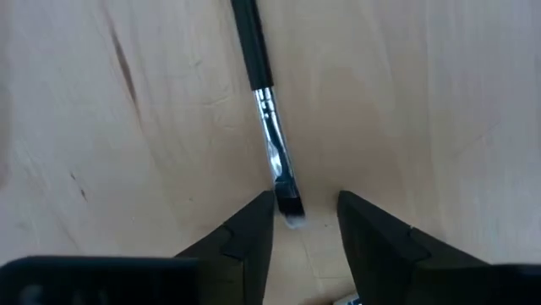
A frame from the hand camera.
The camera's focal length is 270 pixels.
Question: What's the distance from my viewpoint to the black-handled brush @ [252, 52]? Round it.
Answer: 3 in

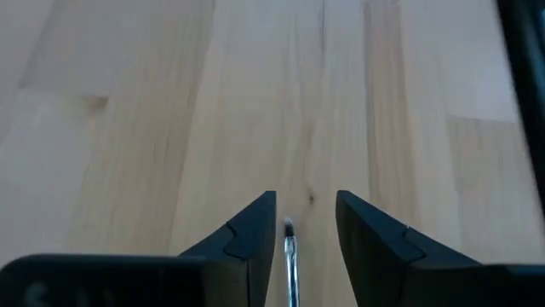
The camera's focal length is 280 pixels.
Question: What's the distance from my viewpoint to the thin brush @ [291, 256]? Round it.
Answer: 5 in

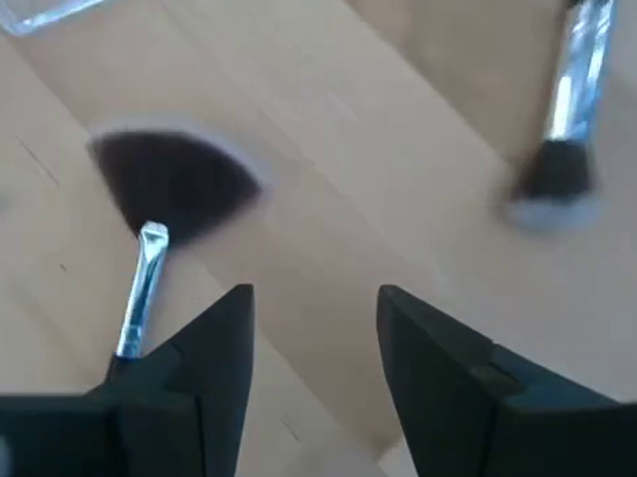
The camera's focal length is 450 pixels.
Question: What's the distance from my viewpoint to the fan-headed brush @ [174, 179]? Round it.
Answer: 6 in

